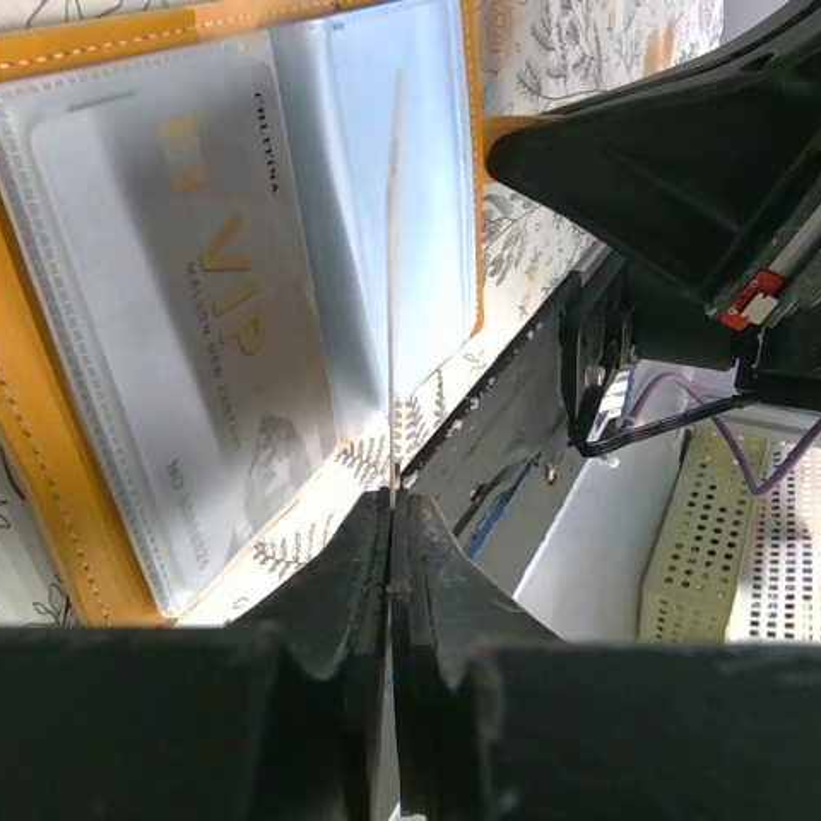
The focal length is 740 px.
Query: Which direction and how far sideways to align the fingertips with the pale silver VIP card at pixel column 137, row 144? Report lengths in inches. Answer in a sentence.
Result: For the fingers to line up with the pale silver VIP card at pixel column 137, row 144, the hand should shift 1.5 inches left.
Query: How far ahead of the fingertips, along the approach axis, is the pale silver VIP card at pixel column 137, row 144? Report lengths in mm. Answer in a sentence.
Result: The forward offset of the pale silver VIP card at pixel column 137, row 144 from the gripper's fingertips along the gripper's axis is 22 millimetres.
